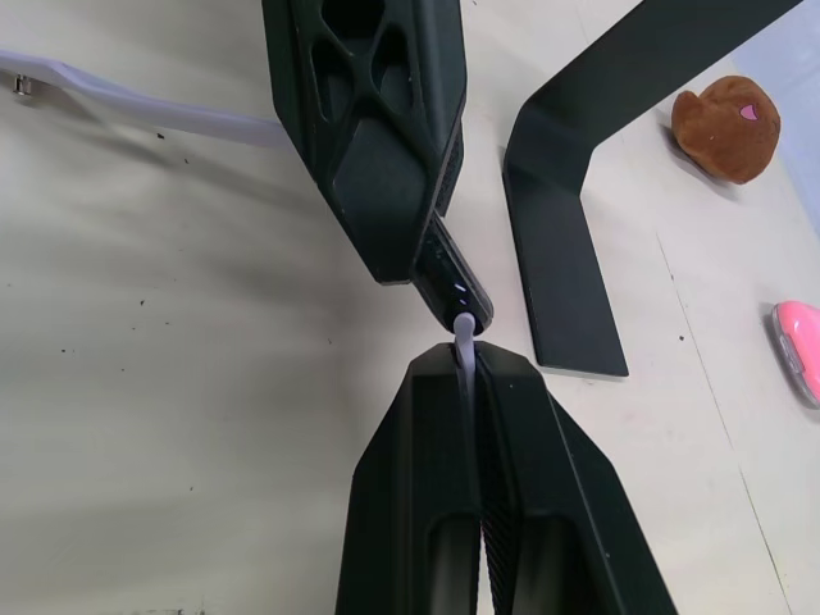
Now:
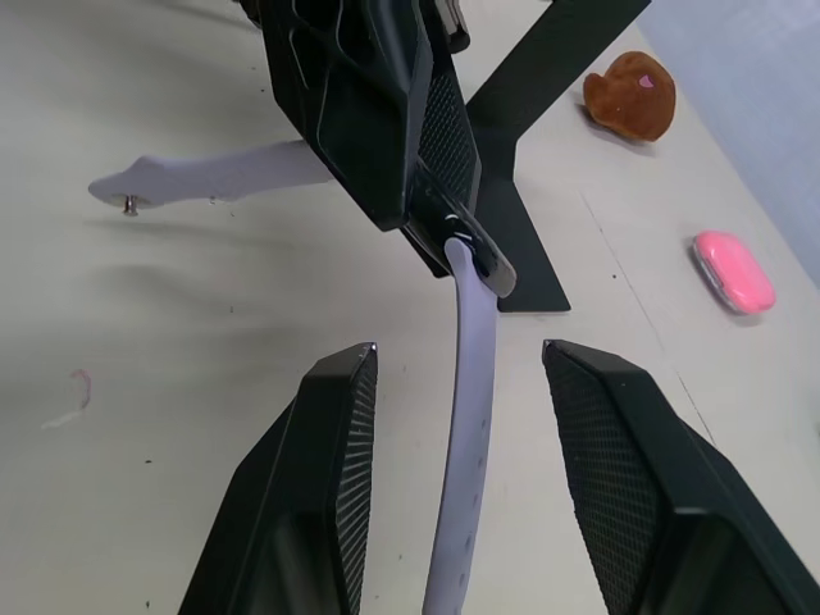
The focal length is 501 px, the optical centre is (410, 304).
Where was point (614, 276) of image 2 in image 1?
[681, 337]
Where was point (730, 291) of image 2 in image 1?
[811, 378]
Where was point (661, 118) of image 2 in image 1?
[757, 158]
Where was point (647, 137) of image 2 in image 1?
[736, 178]
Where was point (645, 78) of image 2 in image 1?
[748, 109]
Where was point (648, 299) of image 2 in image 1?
[718, 373]
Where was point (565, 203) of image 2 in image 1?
[636, 236]
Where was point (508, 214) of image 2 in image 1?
[568, 238]
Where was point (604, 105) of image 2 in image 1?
[696, 130]
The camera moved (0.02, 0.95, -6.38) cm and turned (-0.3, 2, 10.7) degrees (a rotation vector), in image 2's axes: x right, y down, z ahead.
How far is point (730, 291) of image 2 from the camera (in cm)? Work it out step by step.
Same point in image 1: (811, 378)
Lens distortion: too large to triangulate
Depth by eye ≈ 39.9 cm
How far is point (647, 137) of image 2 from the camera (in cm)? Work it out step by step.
Same point in image 1: (736, 178)
Lens distortion: small
Without the rotation = (736, 178) rotated by (0.3, -2, -10.7) degrees = (684, 122)
Parallax in x = 684 − 647 = 37 px
Pixels from centre = 684 − 410 = 274 px
Depth = (focal length × move right − pixels from centre × move ahead) / parallax = (501 × 0.02 − 274 × (-6.38)) / 37 = (10.02 − (-1748.12)) / 37 = 1758.14 / 37 = 47.5 cm
